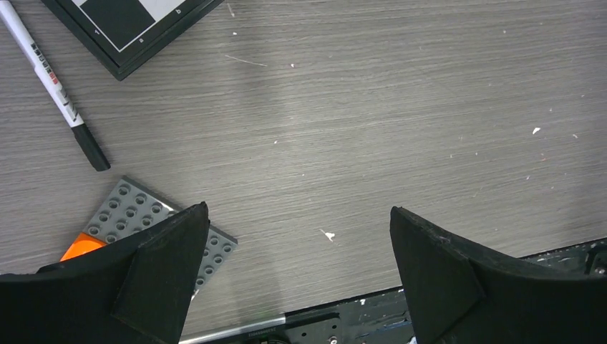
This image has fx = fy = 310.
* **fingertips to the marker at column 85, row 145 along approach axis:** 10 centimeters
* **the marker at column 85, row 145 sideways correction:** left 18 centimeters
